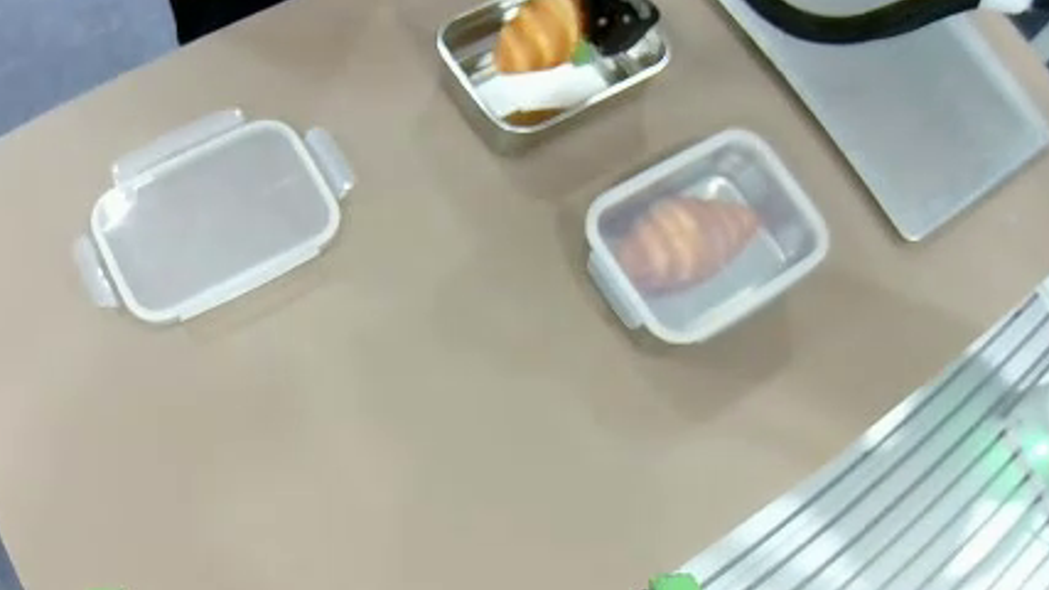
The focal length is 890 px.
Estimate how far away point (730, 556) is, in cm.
77.4
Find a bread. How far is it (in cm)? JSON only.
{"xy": [684, 237], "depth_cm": 71.8}
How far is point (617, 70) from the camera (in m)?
0.759
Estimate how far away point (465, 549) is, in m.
0.641
